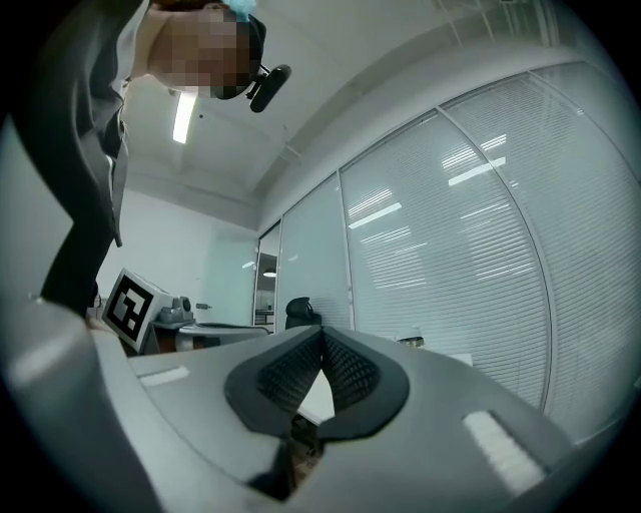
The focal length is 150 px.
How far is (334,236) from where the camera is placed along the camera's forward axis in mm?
1300

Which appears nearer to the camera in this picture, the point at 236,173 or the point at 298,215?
the point at 298,215

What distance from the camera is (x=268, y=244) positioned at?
2.67m

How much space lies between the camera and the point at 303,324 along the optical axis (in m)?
1.12

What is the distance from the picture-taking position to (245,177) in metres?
2.65

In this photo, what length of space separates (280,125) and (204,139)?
1368 millimetres

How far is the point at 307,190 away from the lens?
70.08 inches

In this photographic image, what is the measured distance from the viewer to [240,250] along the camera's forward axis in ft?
8.12

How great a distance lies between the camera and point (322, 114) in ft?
5.80

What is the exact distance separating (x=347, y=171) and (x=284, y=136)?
1.34 metres

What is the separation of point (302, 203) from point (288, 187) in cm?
64.0

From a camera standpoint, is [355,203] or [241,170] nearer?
[355,203]

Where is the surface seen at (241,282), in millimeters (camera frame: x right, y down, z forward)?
(-1347, 497, 2333)

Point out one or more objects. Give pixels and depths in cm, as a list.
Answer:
- cup (411, 340): 39.7 cm

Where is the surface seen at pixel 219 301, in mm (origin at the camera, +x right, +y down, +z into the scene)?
(-1580, 751, 2011)

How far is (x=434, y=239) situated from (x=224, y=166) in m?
3.35

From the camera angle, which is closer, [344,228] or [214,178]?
[344,228]

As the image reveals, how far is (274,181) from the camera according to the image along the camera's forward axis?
2.81 metres
